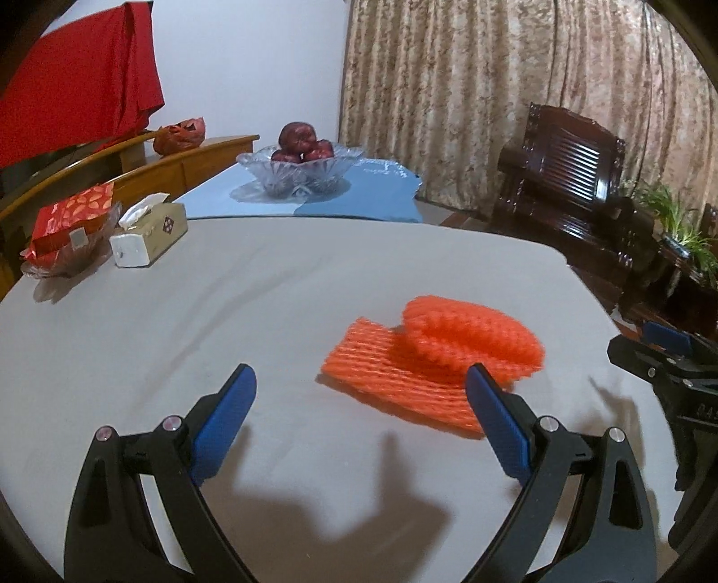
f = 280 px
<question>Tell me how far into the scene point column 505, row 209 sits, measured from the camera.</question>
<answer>~110.7 cm</answer>
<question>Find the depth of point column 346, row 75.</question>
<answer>~186.6 cm</answer>
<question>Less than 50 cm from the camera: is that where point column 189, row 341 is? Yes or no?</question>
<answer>yes</answer>
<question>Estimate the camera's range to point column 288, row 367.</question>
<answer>~20.5 cm</answer>
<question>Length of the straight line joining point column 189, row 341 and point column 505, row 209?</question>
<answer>~128.5 cm</answer>
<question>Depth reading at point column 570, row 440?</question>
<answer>~5.5 cm</answer>
